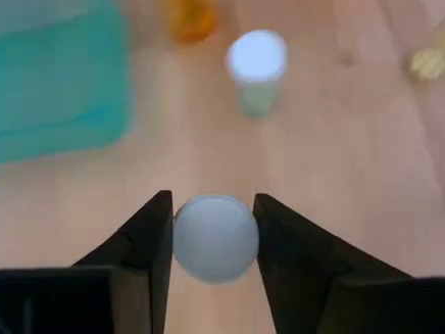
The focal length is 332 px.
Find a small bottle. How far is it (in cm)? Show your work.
Location: (214, 237)
Endpoints: (216, 195), (216, 283)
Apparent size = 283 - 195 = 88 px
Real size ≈ 2.6 cm
Distance = focal length * real size / apparent size = 332 * 2.6 / 88 = 9.8 cm
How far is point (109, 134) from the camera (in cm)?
23.0
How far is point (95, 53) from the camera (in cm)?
25.5
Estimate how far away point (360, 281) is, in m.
0.05
